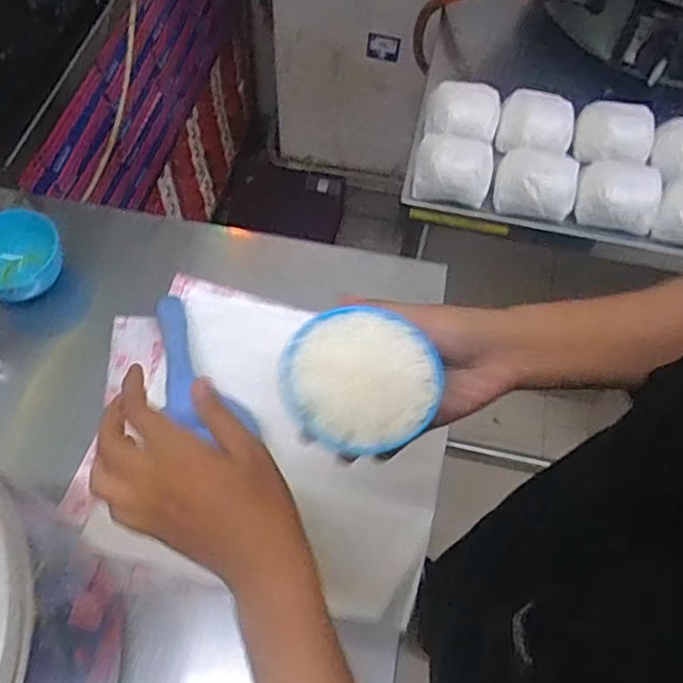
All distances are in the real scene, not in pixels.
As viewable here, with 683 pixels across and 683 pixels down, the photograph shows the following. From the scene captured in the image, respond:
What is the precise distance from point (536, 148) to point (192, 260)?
0.40 metres

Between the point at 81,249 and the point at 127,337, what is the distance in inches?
6.14

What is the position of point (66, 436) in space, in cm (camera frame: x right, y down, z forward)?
(-27.2, 9.3, 59.6)

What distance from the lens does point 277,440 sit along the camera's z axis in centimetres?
52.1

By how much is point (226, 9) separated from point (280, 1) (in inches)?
5.28

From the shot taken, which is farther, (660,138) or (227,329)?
(660,138)

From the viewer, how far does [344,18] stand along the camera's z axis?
1.37m

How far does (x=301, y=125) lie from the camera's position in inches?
64.53

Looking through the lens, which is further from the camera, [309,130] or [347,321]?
[309,130]

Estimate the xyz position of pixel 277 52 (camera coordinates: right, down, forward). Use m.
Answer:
(-0.159, -0.697, 1.495)

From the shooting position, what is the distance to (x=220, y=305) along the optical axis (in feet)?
1.96

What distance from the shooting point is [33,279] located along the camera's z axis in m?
0.61

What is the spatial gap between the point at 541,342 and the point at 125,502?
0.860 ft

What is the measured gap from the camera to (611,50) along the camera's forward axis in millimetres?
818

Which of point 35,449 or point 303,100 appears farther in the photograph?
point 303,100

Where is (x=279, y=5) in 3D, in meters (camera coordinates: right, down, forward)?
(-0.142, -0.747, 1.380)

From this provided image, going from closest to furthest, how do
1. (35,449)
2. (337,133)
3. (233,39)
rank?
(35,449) → (233,39) → (337,133)

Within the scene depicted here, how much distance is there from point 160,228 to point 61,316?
14.5 centimetres

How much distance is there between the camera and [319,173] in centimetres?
165.8

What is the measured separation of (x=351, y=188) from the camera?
1697 mm

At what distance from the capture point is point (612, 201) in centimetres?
65.2

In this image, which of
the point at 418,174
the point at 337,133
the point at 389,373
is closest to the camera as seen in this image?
the point at 389,373

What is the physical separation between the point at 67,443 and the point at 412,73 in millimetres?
1145
